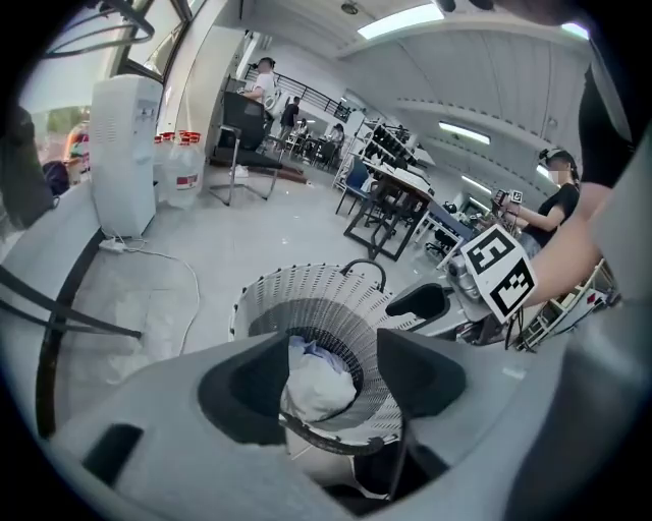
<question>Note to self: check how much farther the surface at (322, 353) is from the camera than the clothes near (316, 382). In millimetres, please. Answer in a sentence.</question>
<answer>Depth-wise, the surface at (322, 353) exceeds the clothes near (316, 382) by 115 mm.</answer>
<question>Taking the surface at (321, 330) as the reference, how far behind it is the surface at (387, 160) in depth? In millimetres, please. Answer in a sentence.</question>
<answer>Relative to the surface at (321, 330), the surface at (387, 160) is further back by 2849 mm.</answer>
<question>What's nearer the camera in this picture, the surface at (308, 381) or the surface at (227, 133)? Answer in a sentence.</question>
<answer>In this photo, of the surface at (308, 381) and the surface at (227, 133), the one closer to the camera is the surface at (308, 381).</answer>
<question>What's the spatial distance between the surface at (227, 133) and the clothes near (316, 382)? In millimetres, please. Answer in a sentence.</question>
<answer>The surface at (227, 133) and the clothes near (316, 382) sit about 1753 mm from each other.</answer>
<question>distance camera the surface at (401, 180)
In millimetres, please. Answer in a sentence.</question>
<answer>In camera coordinates, the surface at (401, 180) has a depth of 1004 mm.</answer>
